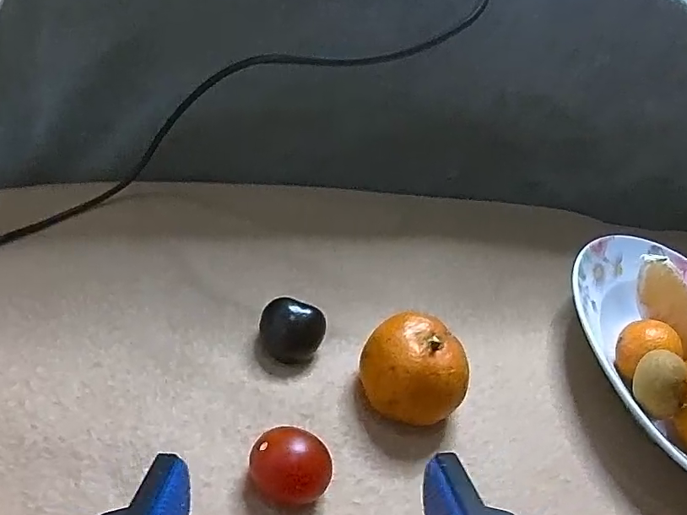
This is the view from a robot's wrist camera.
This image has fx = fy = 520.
In pixel coordinates with the origin at the top-left and y increasing downward, which has the larger y value: the cherry tomato seen at (290, 464) or the tangerine seen at (413, 367)? The cherry tomato.
If pixel rows were numbered from the bottom of the photo upward, which of the dark cherry seen at (290, 329) or the cherry tomato seen at (290, 464) would sit on a higher-numbered row? The dark cherry.
Turn this picture upside down. Is the cherry tomato seen at (290, 464) then on the left or right of the tangerine seen at (413, 367)? Right.
If a vertical crop line were drawn between the cherry tomato seen at (290, 464) and the tangerine seen at (413, 367), which side, left or right, should you keep to retain the cherry tomato seen at (290, 464)? Left.
